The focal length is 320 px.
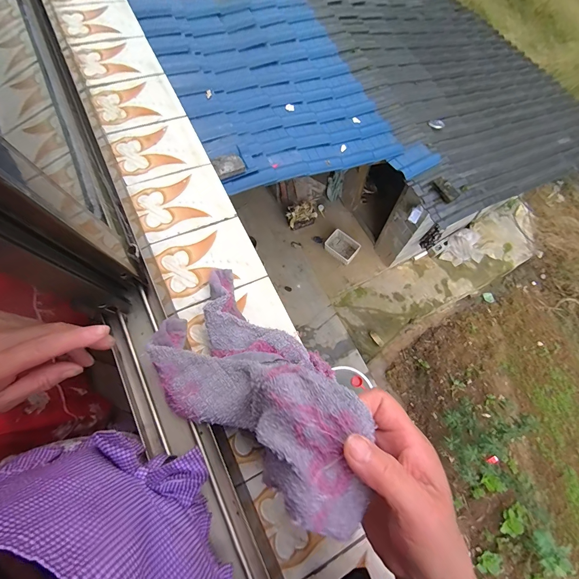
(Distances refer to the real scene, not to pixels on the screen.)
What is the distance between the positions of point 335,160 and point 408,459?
2625 mm

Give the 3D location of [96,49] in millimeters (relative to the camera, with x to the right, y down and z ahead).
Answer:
(-315, -393, 530)

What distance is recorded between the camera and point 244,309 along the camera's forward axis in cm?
39.8

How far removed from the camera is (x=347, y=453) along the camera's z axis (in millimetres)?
189

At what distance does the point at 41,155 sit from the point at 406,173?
2.681m

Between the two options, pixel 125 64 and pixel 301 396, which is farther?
pixel 125 64

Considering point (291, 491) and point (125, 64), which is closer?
point (291, 491)

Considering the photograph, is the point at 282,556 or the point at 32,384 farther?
the point at 282,556

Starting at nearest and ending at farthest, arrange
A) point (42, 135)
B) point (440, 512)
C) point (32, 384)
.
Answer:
point (440, 512)
point (32, 384)
point (42, 135)

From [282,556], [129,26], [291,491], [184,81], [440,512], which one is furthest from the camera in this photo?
[184,81]

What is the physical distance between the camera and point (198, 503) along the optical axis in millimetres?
284

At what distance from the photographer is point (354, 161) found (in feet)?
8.683

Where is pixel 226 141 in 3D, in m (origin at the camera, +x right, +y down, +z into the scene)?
(-0.451, -1.058, 2.323)

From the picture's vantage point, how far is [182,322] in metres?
0.326

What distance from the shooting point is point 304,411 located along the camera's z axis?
0.214m

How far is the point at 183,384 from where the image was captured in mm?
297

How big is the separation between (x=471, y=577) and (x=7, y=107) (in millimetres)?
783

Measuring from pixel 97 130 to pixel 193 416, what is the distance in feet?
1.434

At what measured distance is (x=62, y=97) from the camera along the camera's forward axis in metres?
0.386

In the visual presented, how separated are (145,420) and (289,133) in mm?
2600

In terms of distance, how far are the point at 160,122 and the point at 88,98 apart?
11.6 centimetres

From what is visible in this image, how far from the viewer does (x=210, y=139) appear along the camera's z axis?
228.3cm

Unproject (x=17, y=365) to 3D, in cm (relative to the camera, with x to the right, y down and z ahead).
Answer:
(-19.9, 5.5, 23.7)
